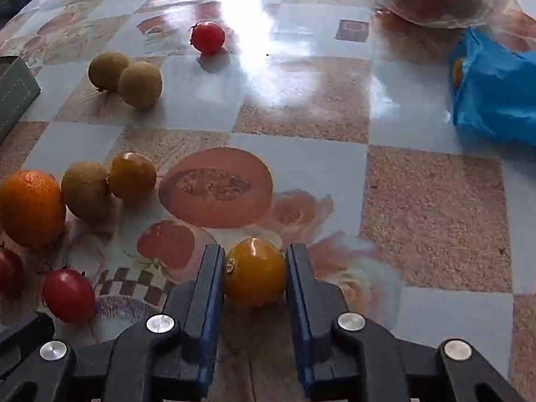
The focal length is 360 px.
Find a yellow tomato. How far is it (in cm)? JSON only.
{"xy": [255, 272], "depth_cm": 10.9}
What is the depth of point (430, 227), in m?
0.13
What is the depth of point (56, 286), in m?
0.12
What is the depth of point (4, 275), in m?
0.13
